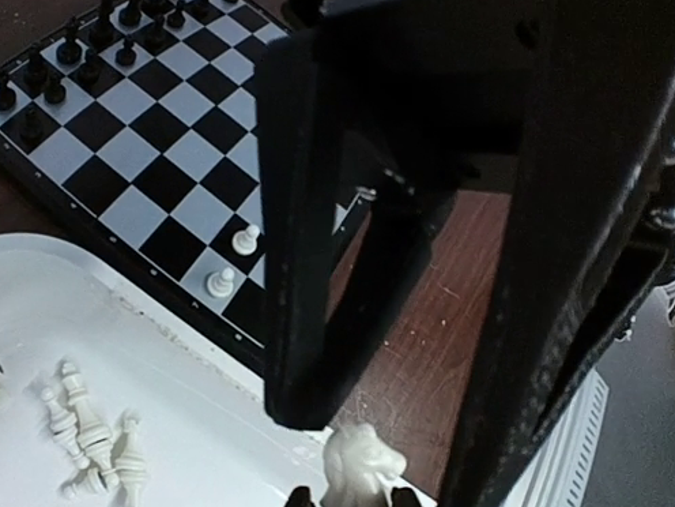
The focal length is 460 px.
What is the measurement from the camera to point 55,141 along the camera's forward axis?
0.817ft

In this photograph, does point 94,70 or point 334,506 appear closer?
point 334,506

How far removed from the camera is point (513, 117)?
0.09 meters

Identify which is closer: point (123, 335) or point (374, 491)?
point (374, 491)

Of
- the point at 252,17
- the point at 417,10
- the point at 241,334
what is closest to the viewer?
the point at 417,10

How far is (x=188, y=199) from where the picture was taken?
0.28 metres

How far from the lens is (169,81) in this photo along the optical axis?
1.015 feet

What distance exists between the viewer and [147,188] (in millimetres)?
271

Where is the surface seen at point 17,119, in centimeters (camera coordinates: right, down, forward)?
(-20.7, -8.8, 23.9)

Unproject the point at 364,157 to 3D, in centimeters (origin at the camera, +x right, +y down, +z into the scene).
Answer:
(0.6, -2.1, 10.1)

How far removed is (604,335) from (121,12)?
0.38 meters

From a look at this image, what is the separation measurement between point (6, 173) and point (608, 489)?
0.62 metres

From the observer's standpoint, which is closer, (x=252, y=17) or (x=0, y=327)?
(x=0, y=327)

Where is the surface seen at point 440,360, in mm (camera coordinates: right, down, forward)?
(83, 86, 358)

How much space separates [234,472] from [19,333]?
0.478 feet

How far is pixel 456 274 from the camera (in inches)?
15.98

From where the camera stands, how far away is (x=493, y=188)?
0.12 meters

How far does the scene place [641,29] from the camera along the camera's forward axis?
0.04 meters

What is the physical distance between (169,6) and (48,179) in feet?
0.63

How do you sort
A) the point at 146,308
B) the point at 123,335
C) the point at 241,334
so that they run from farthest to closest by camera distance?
the point at 241,334 > the point at 123,335 > the point at 146,308

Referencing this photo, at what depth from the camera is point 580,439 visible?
1.339 feet

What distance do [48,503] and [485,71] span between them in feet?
0.87

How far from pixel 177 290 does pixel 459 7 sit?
231mm
